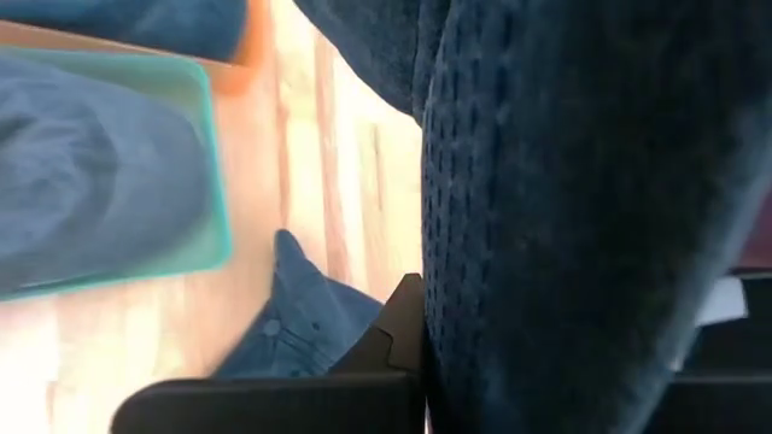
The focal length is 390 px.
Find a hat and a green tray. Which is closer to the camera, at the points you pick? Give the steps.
Hat: at (98, 157), depth ≈ 27.1 cm
Green tray: at (216, 181), depth ≈ 34.2 cm
Compare the depths: 27.1 < 34.2
Closer to the camera: hat
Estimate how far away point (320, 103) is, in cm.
46.3
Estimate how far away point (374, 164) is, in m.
0.480
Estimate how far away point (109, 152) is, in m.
0.283
